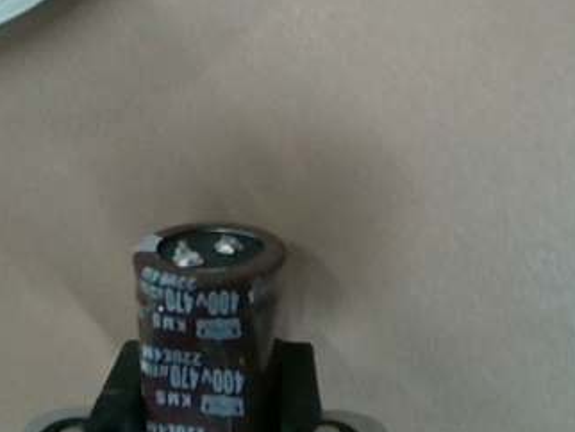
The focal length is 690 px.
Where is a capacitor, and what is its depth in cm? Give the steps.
Pixel: (208, 288)
Opposite edges: (143, 390), (274, 390)
Size in the image = 274 − 143 = 131 px
Actual size ≈ 2.5 cm
Depth = focal length × actual size / size in the image = 690 × 2.5 / 131 = 13.2 cm
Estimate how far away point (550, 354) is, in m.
0.16
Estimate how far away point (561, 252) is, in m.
0.16
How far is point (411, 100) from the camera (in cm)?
15.5
